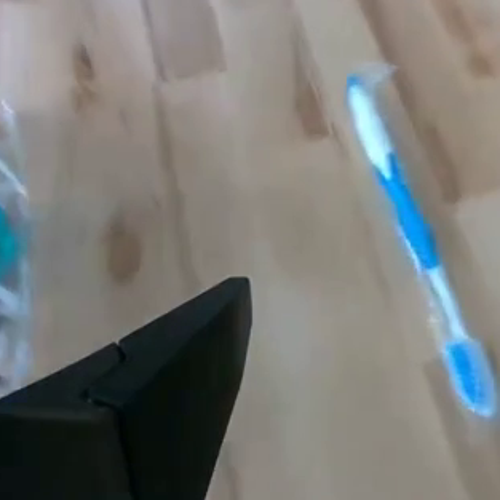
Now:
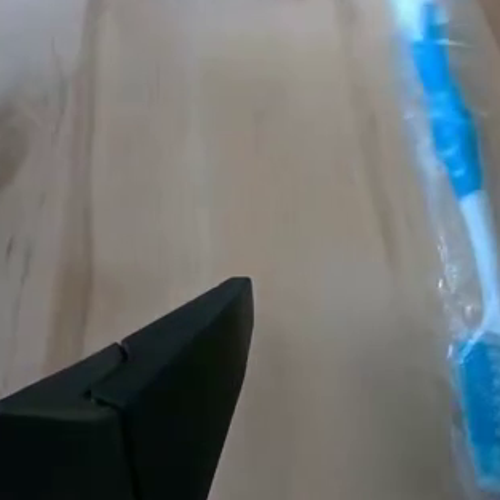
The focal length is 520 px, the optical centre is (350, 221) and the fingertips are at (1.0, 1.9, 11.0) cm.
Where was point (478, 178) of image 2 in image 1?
[436, 258]
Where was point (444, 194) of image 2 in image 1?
[419, 267]
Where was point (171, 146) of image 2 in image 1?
[243, 245]
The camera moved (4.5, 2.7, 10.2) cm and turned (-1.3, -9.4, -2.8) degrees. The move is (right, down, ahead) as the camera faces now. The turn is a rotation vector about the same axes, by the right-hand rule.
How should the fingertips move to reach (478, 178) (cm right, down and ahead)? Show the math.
In image 1: (436, 258)
Lens distortion: small
Without the rotation = (436, 258) rotated by (1.3, 9.4, 2.8) degrees = (525, 254)
Disparity in y = 254 - 178 = 76 px
Pixels from centre = 254 - 221 = 33 px
Depth = (focal length · move down - pixels from centre · move ahead) / disparity = (520 · 2.7 - 33 · 10.2) / 76 = (1404 - 336.6) / 76 = 1067.4 / 76 = 14.0 cm
Right of the camera = (x - centre x) · depth / focal length = (478 - 350) · 14.0 / 520 = 3.4 cm
Down from the camera = (y - centre y) · depth / focal length = (178 - 221) · 14.0 / 520 = -1.2 cm
From the fingertips = (right, down, depth) - fingertips = (3.4, -1.2, 14.0) - (1.0, 1.9, 11.0) = (2.4, -3.1, 3.0) cm
Between the fingers? no
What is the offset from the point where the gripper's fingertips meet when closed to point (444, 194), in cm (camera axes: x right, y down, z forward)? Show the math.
In image 1: (419, 267)
Lens distortion: small
Without the rotation = (419, 267) rotated by (1.3, 9.4, 2.8) degrees = (506, 262)
Disparity in y = 262 - 194 = 68 px
Pixels from centre = 262 - 221 = 41 px
Depth = (focal length · move down - pixels from centre · move ahead) / disparity = (520 · 2.7 - 41 · 10.2) / 68 = (1404 - 418.2) / 68 = 985.8 / 68 = 14.5 cm
Right of the camera = (x - centre x) · depth / focal length = (444 - 350) · 14.5 / 520 = 2.6 cm
Down from the camera = (y - centre y) · depth / focal length = (194 - 221) · 14.5 / 520 = -0.8 cm
From the fingertips = (right, down, depth) - fingertips = (2.6, -0.8, 14.5) - (1.0, 1.9, 11.0) = (1.6, -2.7, 3.5) cm
Between the fingers? no
